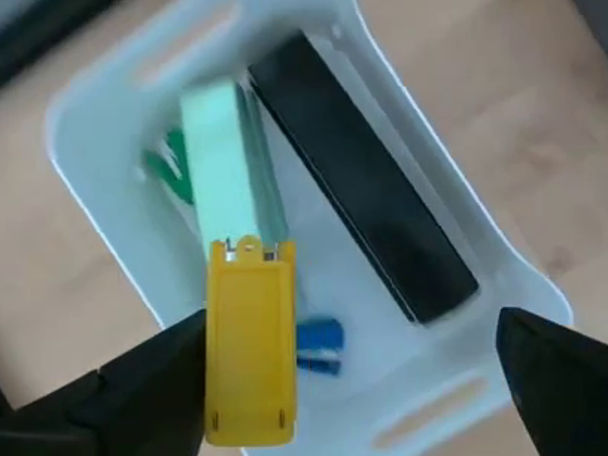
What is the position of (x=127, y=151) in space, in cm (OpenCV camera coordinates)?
(-8.5, -3.7, 23.5)

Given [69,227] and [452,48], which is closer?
[452,48]

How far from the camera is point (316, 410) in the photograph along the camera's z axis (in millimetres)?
268

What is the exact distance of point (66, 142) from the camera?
0.20 metres

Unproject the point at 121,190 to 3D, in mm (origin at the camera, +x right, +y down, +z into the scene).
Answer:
(-84, -17, 223)

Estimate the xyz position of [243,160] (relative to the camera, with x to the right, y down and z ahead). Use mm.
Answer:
(-27, -30, 214)

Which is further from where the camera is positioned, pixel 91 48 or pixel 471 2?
pixel 91 48

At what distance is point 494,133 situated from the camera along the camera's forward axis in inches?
9.83

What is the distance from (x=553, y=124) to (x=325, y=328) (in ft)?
0.52

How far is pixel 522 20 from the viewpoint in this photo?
0.24 m

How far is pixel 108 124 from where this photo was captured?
222mm

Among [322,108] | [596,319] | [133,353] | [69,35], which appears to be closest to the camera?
[133,353]

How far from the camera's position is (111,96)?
0.22 m

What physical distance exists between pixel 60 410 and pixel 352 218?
15.5cm

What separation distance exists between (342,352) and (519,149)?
143 mm

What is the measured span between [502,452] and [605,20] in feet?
0.74

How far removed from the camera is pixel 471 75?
250mm

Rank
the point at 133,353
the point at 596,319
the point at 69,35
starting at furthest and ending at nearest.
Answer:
the point at 69,35 → the point at 596,319 → the point at 133,353

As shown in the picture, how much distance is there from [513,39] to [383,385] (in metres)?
0.19

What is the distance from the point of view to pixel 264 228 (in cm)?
21.8

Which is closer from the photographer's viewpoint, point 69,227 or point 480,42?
point 480,42

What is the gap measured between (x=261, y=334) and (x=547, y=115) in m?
0.22

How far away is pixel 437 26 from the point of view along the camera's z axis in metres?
0.25
